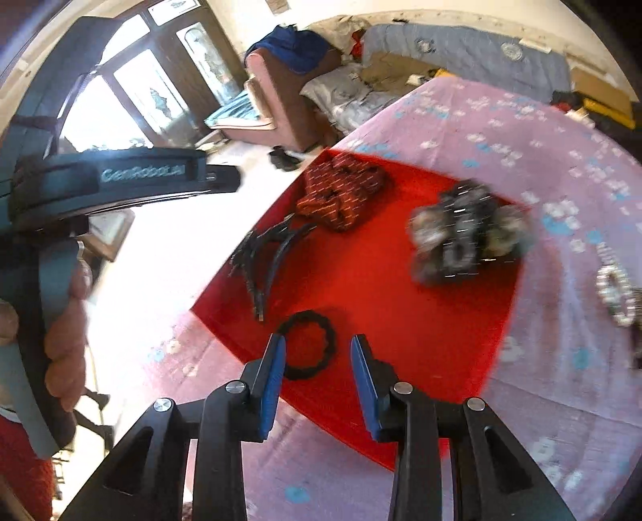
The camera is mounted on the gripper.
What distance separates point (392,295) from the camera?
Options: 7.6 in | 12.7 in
7.6 in

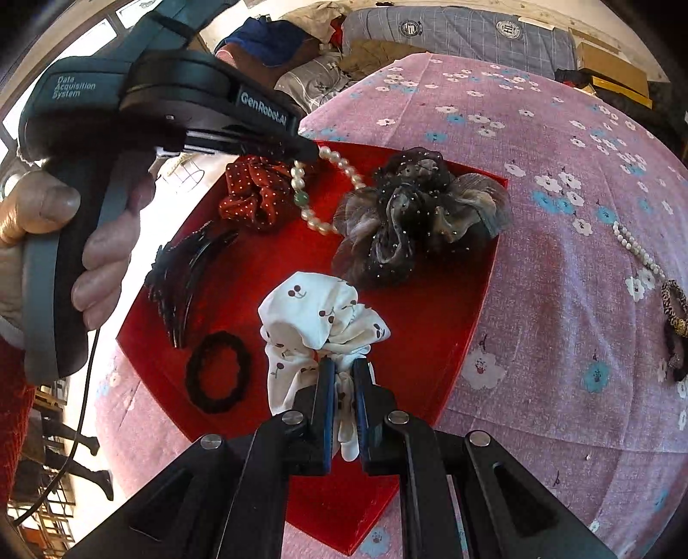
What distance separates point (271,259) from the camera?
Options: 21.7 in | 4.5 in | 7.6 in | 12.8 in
7.6 in

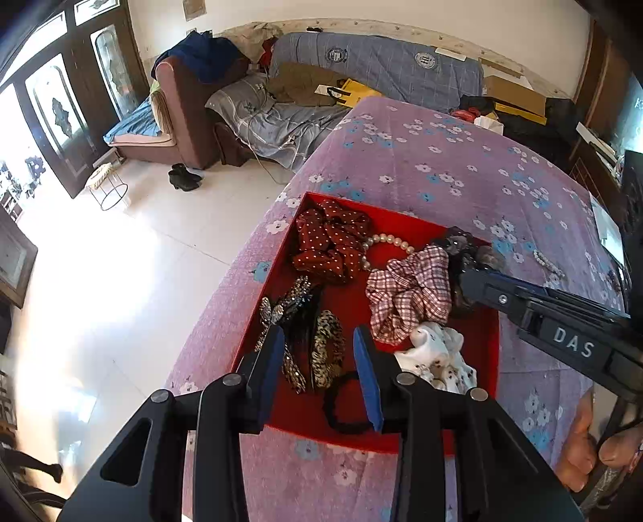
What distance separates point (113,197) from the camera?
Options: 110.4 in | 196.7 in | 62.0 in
62.0 in

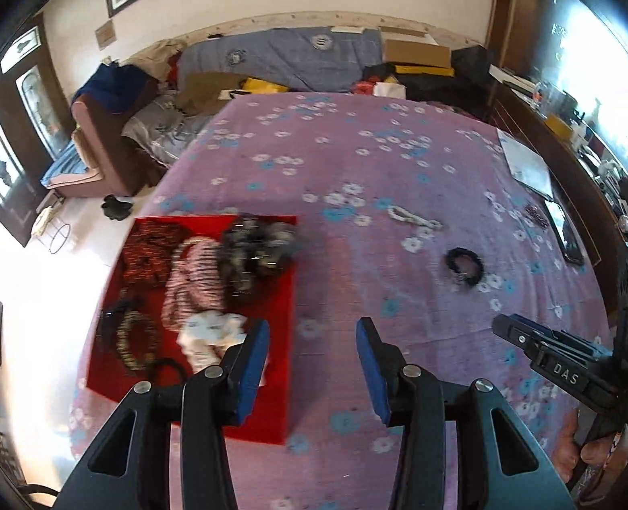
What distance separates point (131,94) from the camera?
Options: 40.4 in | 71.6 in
40.4 in

